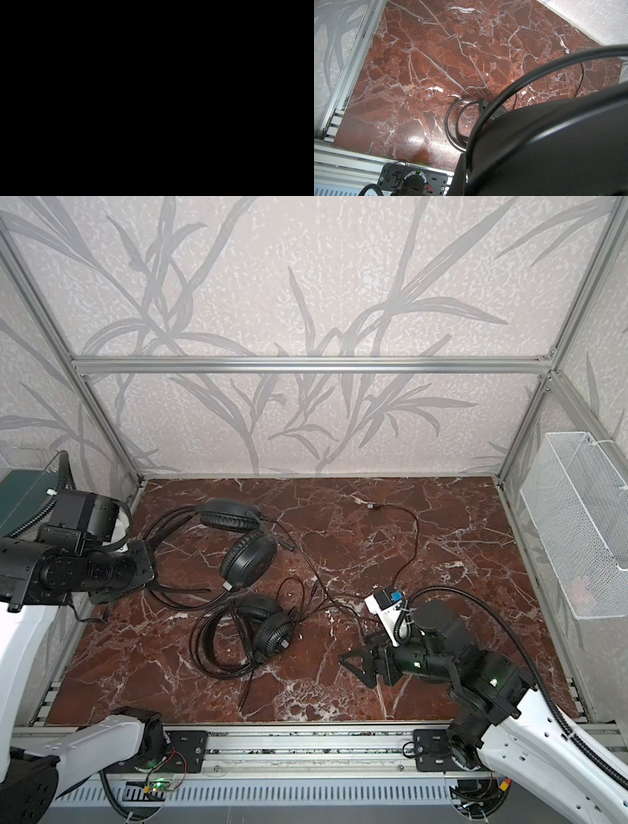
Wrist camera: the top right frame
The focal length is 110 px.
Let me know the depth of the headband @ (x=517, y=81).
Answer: 6.9 centimetres
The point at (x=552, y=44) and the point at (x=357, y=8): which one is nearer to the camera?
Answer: The point at (x=357, y=8)
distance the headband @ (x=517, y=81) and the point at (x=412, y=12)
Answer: 43.1 centimetres
